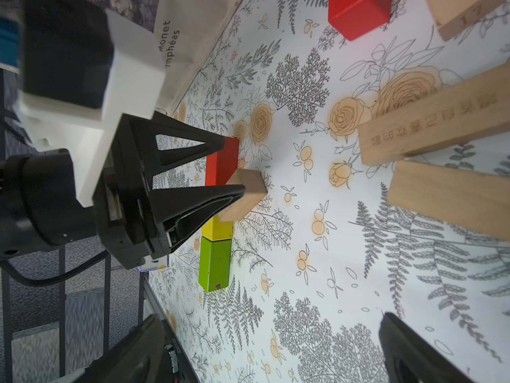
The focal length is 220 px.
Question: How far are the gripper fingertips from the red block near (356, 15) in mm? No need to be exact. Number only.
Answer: 173

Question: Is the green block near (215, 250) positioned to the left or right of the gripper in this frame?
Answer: left

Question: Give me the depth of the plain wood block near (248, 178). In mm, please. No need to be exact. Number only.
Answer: 233

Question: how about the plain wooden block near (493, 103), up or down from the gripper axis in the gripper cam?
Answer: up

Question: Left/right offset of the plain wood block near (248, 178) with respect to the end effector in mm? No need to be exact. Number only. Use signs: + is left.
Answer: 22

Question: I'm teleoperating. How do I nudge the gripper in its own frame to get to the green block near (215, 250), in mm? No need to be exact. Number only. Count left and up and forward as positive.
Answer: [68, -91, 160]

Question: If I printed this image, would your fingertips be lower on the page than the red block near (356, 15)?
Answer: yes

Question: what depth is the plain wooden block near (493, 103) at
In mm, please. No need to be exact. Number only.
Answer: 97

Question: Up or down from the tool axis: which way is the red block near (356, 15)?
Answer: up

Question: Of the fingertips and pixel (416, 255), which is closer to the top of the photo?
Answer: pixel (416, 255)

